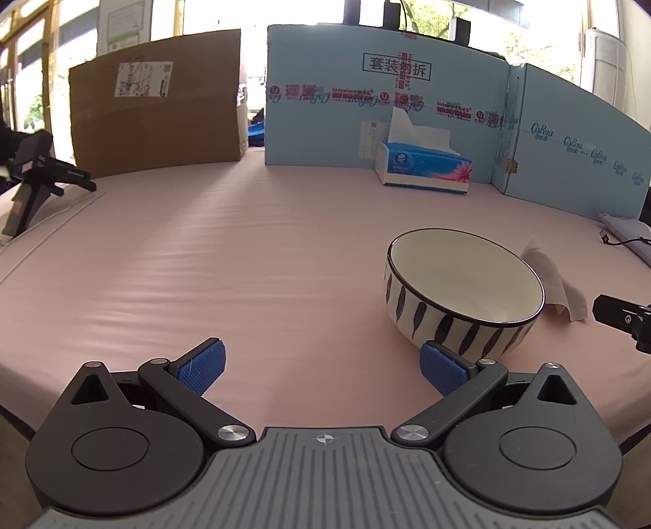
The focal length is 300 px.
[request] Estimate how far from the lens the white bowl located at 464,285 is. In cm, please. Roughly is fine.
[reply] It's 22cm away.
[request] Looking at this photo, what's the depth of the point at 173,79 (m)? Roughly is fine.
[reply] 0.44m, roughly.
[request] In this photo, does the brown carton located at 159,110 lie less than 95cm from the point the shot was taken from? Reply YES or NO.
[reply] YES
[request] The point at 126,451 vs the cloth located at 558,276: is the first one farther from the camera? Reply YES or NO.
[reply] NO
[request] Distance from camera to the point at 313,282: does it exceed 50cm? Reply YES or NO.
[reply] NO
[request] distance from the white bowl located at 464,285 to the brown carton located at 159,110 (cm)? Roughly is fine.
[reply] 60cm
